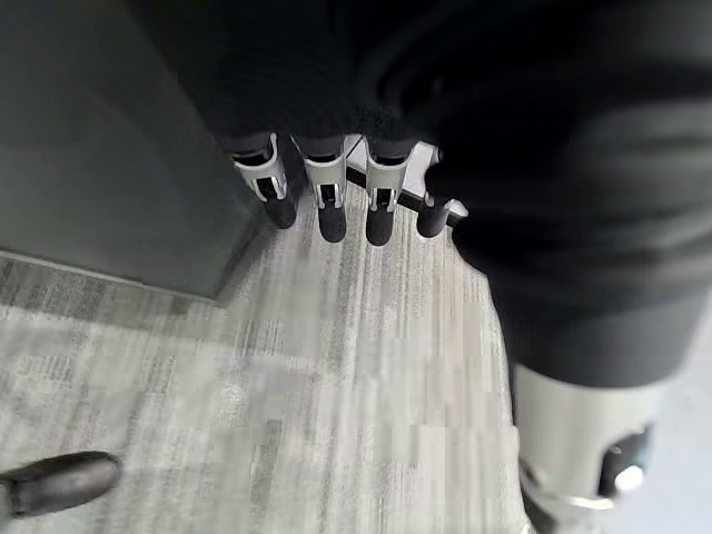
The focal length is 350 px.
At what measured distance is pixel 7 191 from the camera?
22.1 centimetres

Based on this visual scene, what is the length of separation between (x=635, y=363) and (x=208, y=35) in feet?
0.332

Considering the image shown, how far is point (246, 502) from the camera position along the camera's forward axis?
547 mm

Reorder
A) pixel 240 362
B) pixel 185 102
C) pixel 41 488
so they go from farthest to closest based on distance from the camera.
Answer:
pixel 240 362 → pixel 41 488 → pixel 185 102

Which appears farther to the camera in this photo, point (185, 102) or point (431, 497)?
point (431, 497)

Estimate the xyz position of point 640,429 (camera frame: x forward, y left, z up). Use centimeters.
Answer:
(7.7, -6.1, -3.1)

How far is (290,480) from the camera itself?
0.590 metres

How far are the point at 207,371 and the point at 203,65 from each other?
0.568 meters

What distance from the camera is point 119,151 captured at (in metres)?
0.207

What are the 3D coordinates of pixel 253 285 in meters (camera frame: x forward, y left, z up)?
(0.639, 0.202, 0.006)

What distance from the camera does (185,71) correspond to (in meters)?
0.074

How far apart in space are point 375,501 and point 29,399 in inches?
22.25

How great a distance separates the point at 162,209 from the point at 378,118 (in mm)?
234

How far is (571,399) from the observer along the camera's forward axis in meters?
0.075

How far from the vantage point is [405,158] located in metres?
0.129

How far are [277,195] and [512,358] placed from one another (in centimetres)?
10.7

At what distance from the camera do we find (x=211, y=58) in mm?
68

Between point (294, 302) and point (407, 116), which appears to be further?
point (294, 302)

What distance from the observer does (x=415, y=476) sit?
721mm

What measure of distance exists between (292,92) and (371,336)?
2.251 ft

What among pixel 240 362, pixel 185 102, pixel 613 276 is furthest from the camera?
pixel 240 362

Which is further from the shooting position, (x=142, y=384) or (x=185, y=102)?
(x=142, y=384)

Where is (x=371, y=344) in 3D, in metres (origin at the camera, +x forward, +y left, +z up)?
(0.739, -0.017, -0.119)
